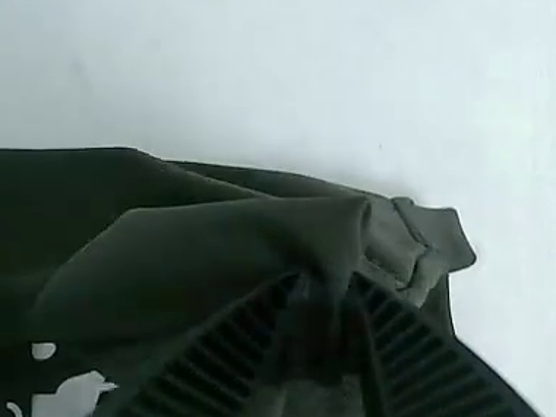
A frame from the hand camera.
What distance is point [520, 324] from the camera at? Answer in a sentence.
That's 26.7cm.
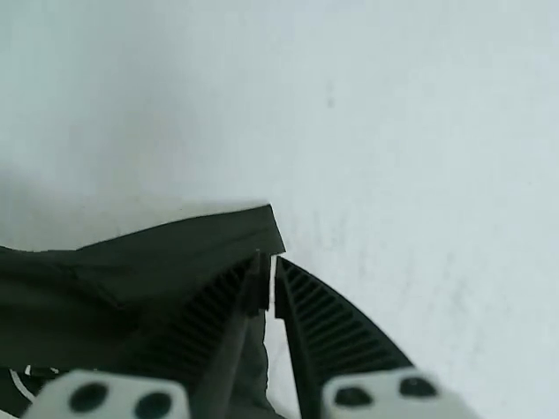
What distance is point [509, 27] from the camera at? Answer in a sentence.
That's 25.9cm.
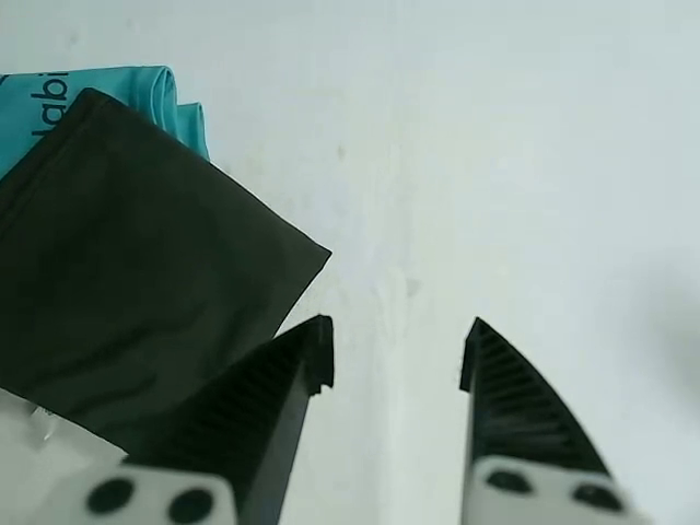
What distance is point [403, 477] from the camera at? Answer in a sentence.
That's 29.4cm.
